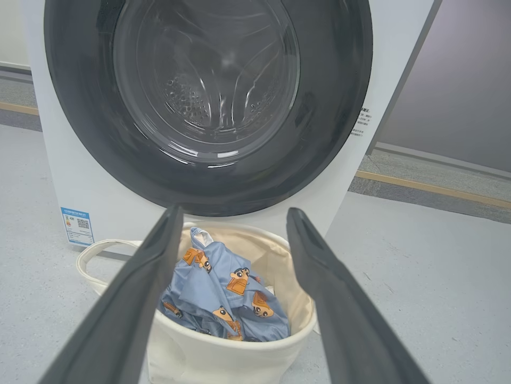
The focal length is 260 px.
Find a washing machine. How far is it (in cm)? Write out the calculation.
Position in the image: (214, 100)
Edges: (41, 122), (380, 122)
Span in the image = 380 − 41 = 339 px
True span ≈ 62.0 cm
Distance = focal length × true span / span in the image = 260 × 62.0 / 339 = 47.6 cm
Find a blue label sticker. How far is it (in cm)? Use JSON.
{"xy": [77, 219], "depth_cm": 61.4}
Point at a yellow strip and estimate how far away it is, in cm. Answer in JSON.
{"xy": [392, 180], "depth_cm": 121.6}
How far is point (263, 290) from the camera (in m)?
0.44
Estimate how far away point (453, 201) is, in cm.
121.8
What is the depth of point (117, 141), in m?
0.48
